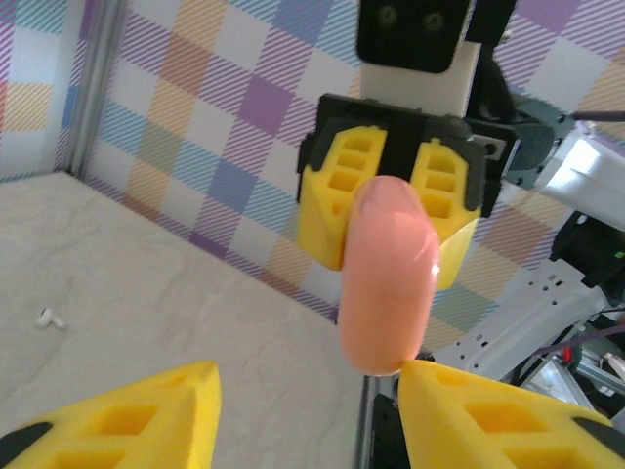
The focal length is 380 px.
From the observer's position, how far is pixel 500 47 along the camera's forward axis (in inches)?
24.35

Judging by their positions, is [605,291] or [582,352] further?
[582,352]

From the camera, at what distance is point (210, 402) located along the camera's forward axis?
83 mm

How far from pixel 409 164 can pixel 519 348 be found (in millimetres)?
351

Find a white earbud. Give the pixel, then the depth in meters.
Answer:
[49, 318], 0.460 meters

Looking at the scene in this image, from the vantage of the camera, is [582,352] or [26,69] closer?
[26,69]

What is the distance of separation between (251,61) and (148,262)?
41.0 cm

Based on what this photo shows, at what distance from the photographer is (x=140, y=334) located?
0.51 m

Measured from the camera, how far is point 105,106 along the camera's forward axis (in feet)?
2.61

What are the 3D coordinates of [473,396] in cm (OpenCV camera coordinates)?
(3.1, 3.0, 7.2)

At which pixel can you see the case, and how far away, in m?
(389, 283), 0.082 m

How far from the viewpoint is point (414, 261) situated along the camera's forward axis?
0.08 m

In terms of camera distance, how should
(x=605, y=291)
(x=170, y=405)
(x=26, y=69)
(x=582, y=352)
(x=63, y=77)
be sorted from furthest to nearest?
(x=582, y=352), (x=63, y=77), (x=26, y=69), (x=605, y=291), (x=170, y=405)

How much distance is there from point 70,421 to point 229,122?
0.75 meters

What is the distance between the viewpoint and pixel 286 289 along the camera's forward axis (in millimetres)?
838

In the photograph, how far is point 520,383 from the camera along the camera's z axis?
637 mm

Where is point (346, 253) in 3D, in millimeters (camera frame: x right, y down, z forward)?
(10, 4, 94)

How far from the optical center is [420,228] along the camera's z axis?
0.08m

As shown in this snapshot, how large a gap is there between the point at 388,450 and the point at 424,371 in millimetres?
495
